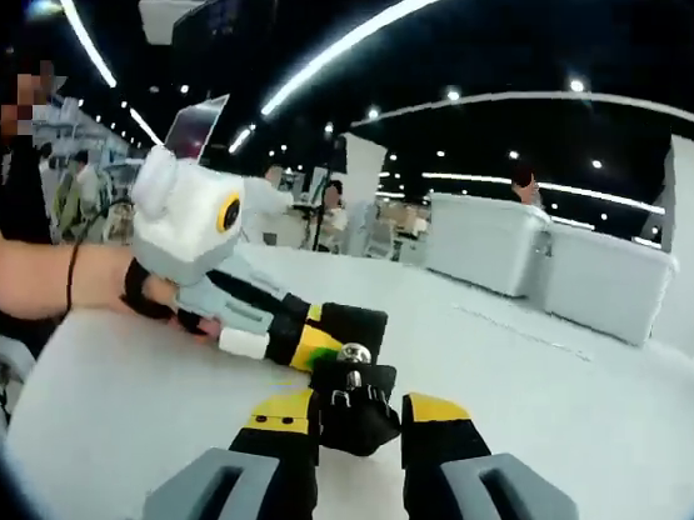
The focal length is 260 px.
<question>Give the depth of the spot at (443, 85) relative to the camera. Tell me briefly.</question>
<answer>Estimated at 104.6in.</answer>
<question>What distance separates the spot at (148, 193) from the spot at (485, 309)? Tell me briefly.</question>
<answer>The distance is about 22.4in.</answer>
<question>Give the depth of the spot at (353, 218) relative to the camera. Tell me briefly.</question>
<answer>Estimated at 140.9in.</answer>
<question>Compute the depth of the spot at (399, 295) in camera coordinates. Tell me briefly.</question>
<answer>Around 18.7in.</answer>
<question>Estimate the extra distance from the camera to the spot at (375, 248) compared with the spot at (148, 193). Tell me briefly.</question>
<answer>Roughly 129.5in.</answer>
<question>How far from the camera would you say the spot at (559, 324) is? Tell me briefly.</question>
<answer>Roughly 18.2in.</answer>
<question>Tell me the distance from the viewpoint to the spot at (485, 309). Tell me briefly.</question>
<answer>That's 19.4in.</answer>
